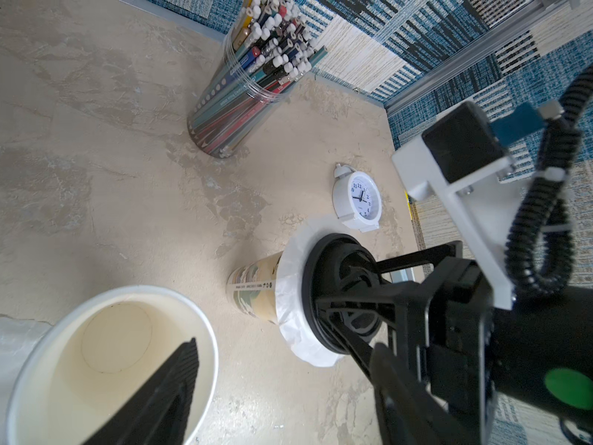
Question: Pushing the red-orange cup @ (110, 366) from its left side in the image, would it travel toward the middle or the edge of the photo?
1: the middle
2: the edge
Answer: 1

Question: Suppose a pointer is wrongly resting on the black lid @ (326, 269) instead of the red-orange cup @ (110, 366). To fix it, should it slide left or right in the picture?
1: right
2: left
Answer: 2

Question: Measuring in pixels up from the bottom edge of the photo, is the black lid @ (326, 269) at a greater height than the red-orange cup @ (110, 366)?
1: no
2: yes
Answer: 2

